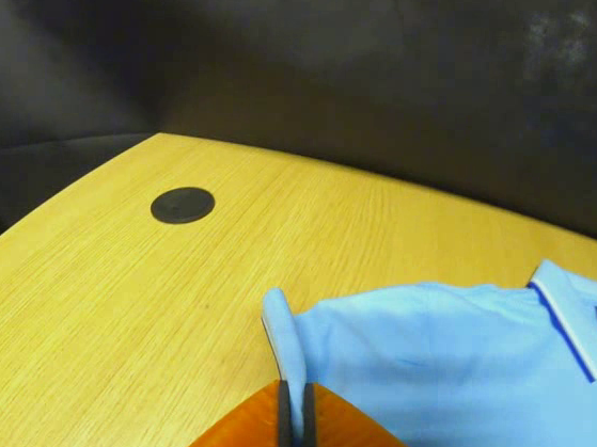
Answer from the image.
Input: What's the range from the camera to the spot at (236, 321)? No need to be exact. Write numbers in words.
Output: Seven inches.
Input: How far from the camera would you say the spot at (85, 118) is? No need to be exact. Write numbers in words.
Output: Fourteen inches.
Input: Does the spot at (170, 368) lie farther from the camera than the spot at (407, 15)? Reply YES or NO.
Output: NO.
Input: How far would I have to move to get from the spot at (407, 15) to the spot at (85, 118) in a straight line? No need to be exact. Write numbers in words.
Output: Fifteen inches.
